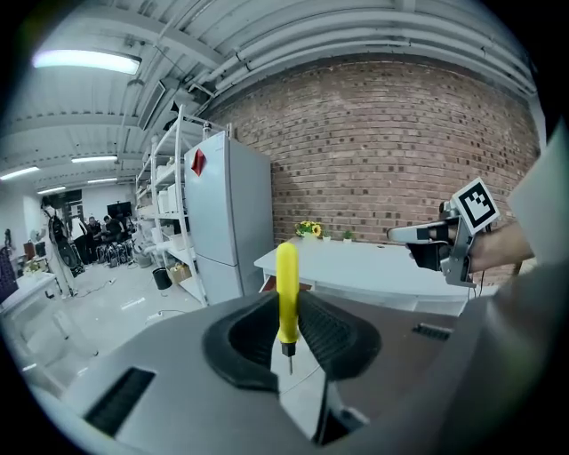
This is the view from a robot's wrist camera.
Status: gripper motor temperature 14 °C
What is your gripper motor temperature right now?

14 °C

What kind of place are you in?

An indoor workshop or lab

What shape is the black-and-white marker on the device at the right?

Square

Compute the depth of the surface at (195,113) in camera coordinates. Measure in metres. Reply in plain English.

Its depth is about 1.42 m.

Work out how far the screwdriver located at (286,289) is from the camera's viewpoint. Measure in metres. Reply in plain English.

It's roughly 0.10 m from the lens.

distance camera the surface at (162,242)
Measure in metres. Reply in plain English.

It's 1.46 m away.

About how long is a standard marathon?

About 42.2 kilometres

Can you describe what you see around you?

A yellow-handled screwdriver is upright between the black gripper fingers, with a white table and a brick wall behind it. A pale refrigerator and white shelving stand to the left, and people and equipment are visible in the far background. On the right, an arm reaches in with another gripper device that carries a black-and-white marker.

